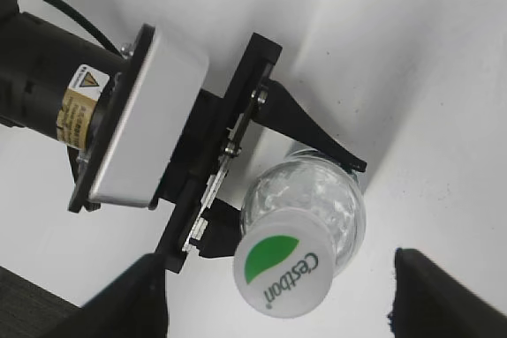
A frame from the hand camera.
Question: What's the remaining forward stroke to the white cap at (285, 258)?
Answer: 0.3in more.

